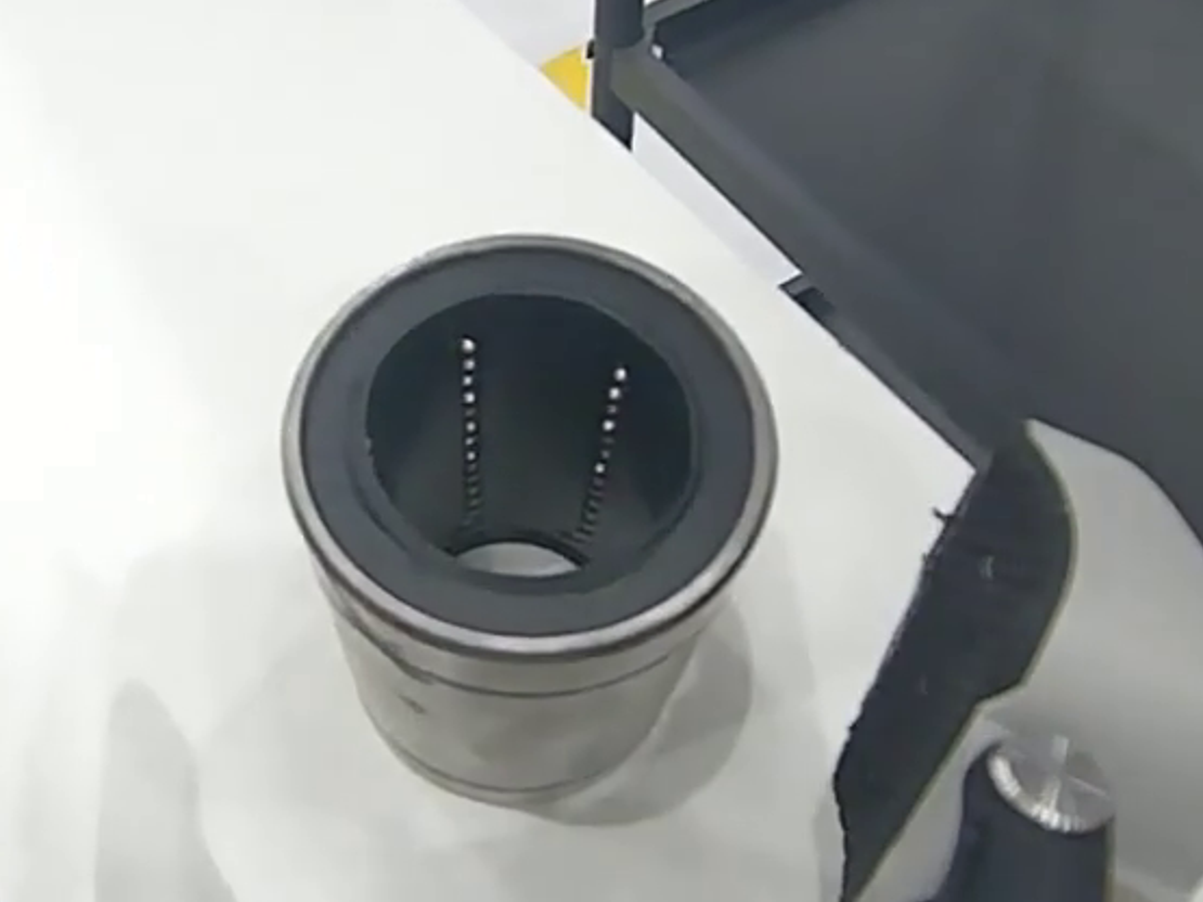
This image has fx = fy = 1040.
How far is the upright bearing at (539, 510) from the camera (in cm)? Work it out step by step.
True size ≈ 4.5 cm
Opposite edges: (324, 586), (773, 428)
Size in the image = √((773 − 324)² + (586 − 428)²) = 476 px
Distance = focal length × true size / size in the image = 1040 × 4.5 / 476 = 9.8 cm
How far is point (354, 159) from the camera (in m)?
0.22
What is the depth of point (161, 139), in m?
0.22
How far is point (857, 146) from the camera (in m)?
0.48
